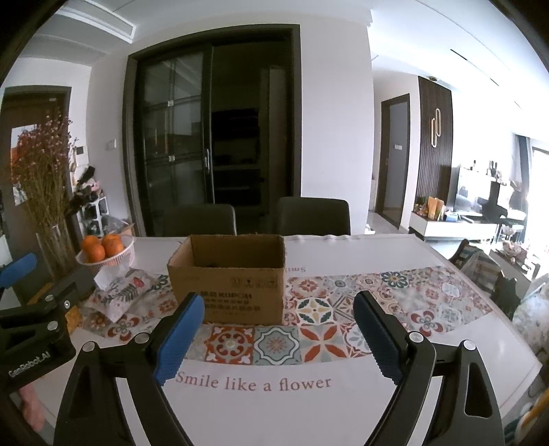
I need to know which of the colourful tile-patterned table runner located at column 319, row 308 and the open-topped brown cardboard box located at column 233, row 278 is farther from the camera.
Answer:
The colourful tile-patterned table runner.
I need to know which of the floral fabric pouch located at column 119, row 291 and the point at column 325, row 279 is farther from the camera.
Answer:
The point at column 325, row 279.
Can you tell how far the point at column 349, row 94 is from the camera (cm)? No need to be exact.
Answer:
131 centimetres.
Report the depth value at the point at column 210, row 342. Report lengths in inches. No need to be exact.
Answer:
15 inches.
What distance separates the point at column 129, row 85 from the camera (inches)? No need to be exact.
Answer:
46 inches.
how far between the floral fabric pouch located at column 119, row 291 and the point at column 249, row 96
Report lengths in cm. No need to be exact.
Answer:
172 centimetres.
